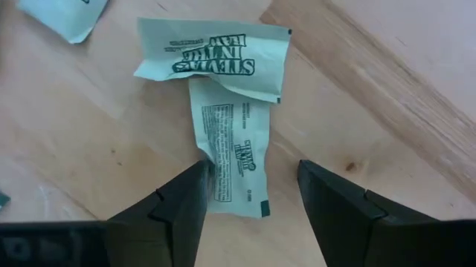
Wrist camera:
### To grab the packet at (230, 115), do I steer left or right?
left

### Based on the hand-eye camera, up or down to aim at the packet at (230, 115)?
up

